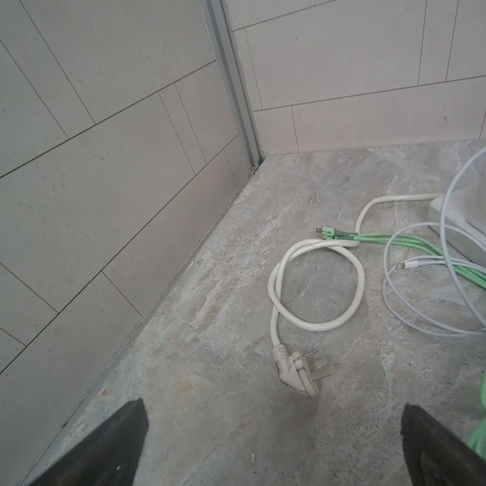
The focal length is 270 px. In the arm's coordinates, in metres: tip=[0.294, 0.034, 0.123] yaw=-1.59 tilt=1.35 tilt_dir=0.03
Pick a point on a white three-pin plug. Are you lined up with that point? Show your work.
White three-pin plug: at (301, 373)
Where the gripper would land if lowered vertically: below the picture
Gap right in the picture ≈ 0.003 m
Gap up in the picture ≈ 0.060 m
Picture right, in the arm's axes = (cos(yaw), sin(yaw)) = (cos(-1.59), sin(-1.59)) = (-0.019, -1.000)
Picture up, in the arm's axes = (-sin(yaw), cos(yaw)) = (1.000, -0.019)
Move = gap right × picture right + gap up × picture up = 0.003 × (-0.019, -1.000) + 0.060 × (1.000, -0.019) = (0.060, -0.004) m
New position = tip + move = (0.294, 0.034) + (0.060, -0.004) = (0.354, 0.030) m
Distance to move = √(0.060² + (-0.004)²) = 0.060 m
Lined up (within 0.02 m)? 0.060 ≥ 0.02, so no
